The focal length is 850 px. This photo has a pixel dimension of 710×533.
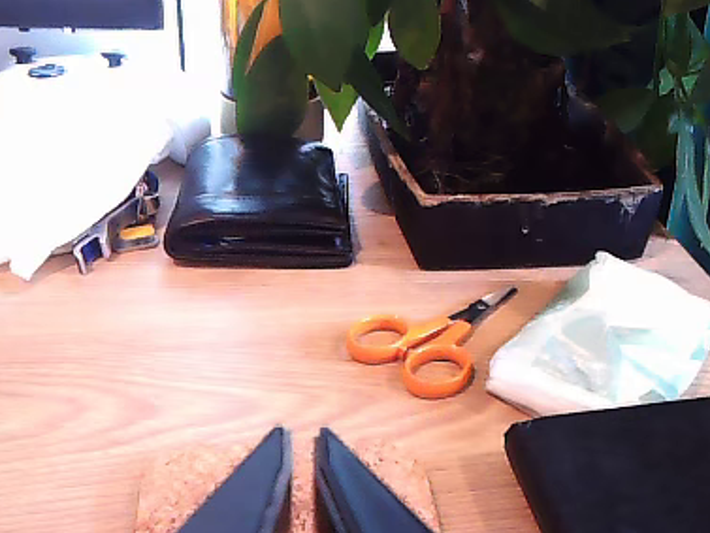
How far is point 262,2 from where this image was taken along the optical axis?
1.539ft

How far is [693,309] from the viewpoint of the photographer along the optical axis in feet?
1.257

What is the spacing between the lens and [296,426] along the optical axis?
32.8 cm

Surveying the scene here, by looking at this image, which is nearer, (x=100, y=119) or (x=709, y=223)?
(x=100, y=119)

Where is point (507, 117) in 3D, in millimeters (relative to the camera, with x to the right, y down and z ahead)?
(84, -82, 483)

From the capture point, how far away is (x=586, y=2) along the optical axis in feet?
1.313

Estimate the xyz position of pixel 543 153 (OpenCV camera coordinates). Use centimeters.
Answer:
(10.6, -6.4, 49.7)

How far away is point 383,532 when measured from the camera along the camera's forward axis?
0.096m

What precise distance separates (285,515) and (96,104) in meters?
0.379

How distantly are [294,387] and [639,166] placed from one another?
21.9 cm

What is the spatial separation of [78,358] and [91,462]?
0.211 feet

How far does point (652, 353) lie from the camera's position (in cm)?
34.5

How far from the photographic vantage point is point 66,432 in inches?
12.57

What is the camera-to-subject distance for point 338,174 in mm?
488

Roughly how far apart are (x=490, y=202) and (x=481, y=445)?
13.1 centimetres

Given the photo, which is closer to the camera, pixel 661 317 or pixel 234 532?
pixel 234 532

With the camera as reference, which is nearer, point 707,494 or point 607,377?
point 707,494

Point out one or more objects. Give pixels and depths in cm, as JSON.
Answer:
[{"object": "plant pot", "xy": [520, 204], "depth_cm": 41.3}, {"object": "black wallet", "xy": [258, 200], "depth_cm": 43.6}]
